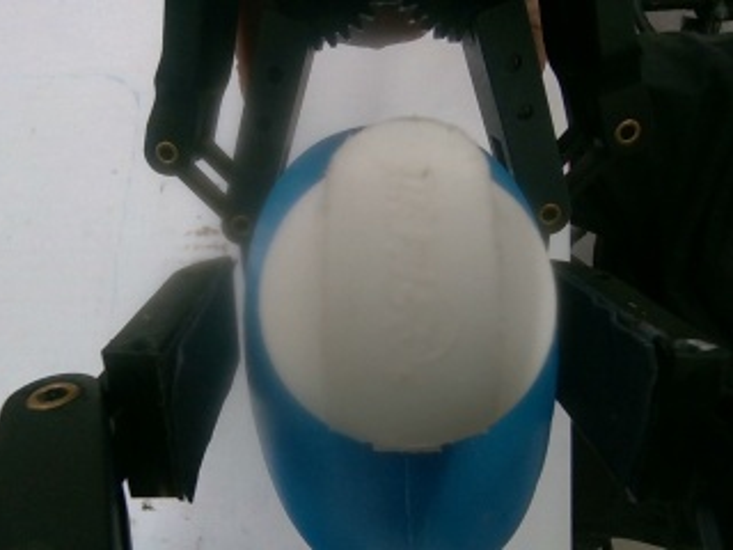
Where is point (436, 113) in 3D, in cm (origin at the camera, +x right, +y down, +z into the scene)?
(4.8, -11.1, 34.6)

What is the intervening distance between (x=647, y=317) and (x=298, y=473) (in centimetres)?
5.9

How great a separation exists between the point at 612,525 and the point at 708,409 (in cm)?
42.5

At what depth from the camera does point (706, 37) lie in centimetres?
45.8

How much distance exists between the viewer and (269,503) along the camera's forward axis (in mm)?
303

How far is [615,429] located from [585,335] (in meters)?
0.016

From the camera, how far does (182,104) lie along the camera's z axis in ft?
0.340

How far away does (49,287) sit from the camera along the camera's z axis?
1.092 feet

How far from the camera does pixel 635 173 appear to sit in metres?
0.457

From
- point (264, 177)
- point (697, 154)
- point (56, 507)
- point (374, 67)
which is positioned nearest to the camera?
point (56, 507)

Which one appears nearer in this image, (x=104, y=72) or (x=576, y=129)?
(x=576, y=129)

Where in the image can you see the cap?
[408,285]

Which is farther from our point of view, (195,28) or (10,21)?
(10,21)

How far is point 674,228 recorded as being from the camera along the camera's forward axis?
0.449 metres

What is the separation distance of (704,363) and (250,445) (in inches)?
11.22

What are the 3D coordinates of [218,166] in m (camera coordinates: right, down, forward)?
(-0.034, -0.025, 0.114)

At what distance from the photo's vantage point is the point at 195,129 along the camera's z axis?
107mm

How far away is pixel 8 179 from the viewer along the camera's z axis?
1.145 feet
